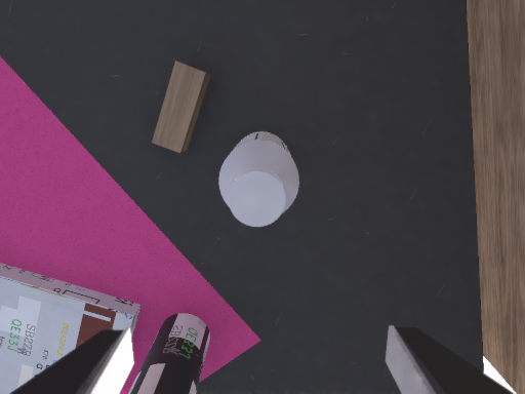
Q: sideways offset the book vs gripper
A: Left: 20.9 cm
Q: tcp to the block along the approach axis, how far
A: 20.7 cm
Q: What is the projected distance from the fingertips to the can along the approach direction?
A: 16.4 cm
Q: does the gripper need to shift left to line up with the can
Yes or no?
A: Yes
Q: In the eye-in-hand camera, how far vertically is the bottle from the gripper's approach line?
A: Up: 2.8 cm
